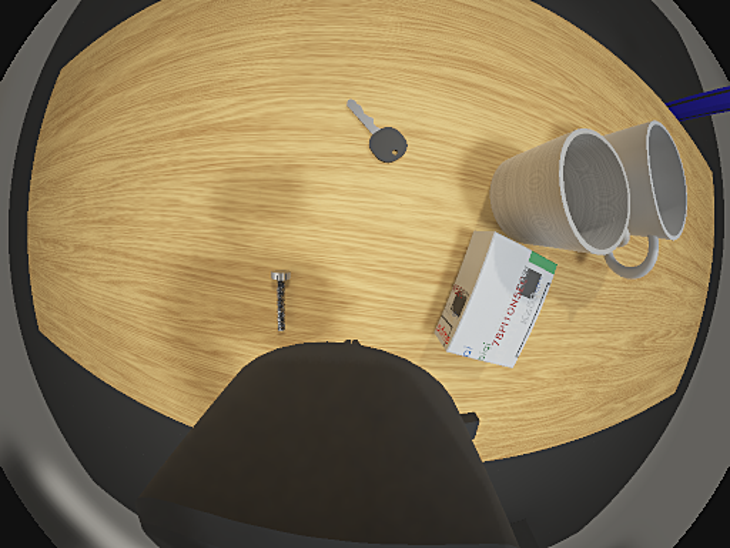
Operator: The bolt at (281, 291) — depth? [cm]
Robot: Depth: 17.6 cm.
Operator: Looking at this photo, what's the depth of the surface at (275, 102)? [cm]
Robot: The camera is 16.0 cm from the surface at (275, 102).
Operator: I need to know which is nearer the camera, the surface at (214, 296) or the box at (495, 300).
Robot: That's the box at (495, 300).
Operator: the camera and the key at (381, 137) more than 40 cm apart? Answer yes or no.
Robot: No.
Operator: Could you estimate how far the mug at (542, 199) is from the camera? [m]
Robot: It's roughly 0.112 m from the lens.
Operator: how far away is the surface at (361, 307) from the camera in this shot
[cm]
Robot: Roughly 18.8 cm.
